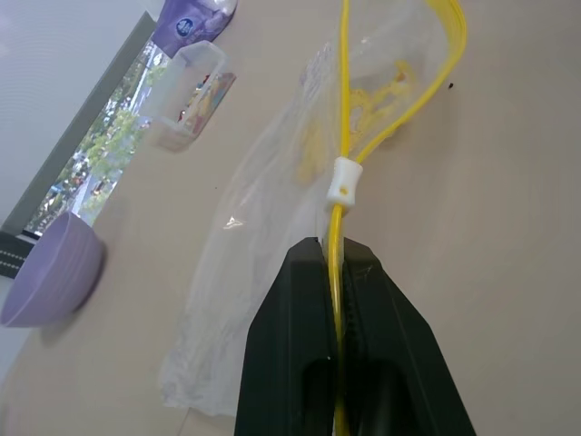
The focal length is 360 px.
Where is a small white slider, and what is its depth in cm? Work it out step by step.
Position in the image: (348, 172)
Edges: (339, 205), (350, 160)
Apparent span = sqrt((350 - 339)^2 + (205 - 160)^2) = 46 px
Physical span ≈ 1.1 cm
Distance from the camera = focal length * physical span / apparent span = 360 * 1.1 / 46 = 8.6 cm
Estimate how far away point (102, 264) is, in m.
0.363
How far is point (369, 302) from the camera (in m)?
0.065
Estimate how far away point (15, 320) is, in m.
0.326
